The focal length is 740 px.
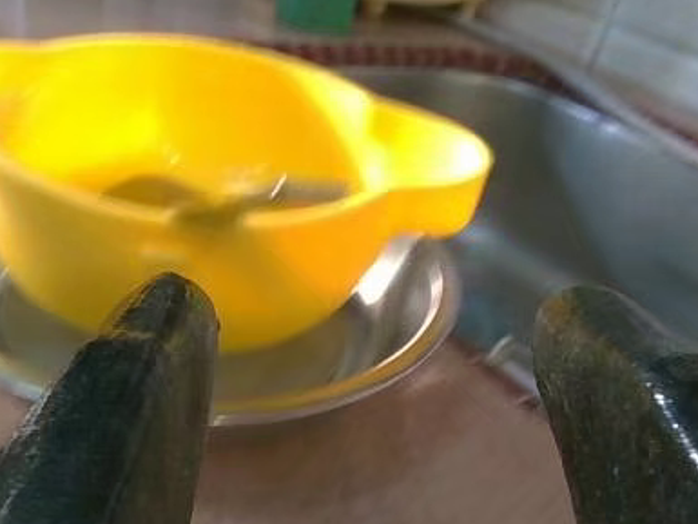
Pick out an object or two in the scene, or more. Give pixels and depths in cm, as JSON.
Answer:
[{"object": "bowl", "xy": [203, 178], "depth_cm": 23.7}]

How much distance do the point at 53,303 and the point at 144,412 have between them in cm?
10.8

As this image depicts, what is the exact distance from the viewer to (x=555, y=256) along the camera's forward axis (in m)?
0.58

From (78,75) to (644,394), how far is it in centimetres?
19.4

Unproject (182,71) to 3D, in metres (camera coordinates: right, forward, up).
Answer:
(-0.053, 0.230, 0.061)

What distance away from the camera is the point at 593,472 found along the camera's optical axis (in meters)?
0.08

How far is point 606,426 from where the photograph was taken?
79 mm

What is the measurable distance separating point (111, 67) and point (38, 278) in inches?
3.47

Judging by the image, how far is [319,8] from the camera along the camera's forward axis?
1.772 feet

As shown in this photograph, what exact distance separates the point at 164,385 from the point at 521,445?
15.4cm

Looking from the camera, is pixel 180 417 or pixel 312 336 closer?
pixel 180 417

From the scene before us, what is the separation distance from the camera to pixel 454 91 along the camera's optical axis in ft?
1.96

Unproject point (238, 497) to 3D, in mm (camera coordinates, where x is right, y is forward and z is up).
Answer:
(-27, 173, -57)

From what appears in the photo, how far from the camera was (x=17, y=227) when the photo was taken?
15.4 cm

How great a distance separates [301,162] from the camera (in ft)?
0.76

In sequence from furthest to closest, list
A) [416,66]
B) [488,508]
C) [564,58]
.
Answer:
[564,58] → [416,66] → [488,508]

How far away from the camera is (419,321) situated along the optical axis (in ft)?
0.61

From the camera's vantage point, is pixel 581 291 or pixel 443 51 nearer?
pixel 581 291
